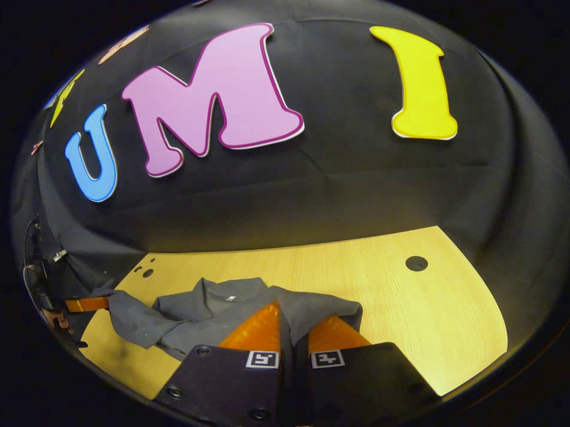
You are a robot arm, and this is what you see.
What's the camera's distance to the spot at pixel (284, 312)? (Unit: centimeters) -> 12.0 centimeters
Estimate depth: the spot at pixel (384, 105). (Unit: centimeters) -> 23.8 centimeters
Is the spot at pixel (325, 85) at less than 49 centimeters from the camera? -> yes
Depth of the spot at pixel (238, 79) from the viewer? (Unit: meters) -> 0.227 meters
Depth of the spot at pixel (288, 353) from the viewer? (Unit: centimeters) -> 7.2 centimeters
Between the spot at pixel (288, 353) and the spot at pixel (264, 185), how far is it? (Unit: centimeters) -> 33.2 centimeters
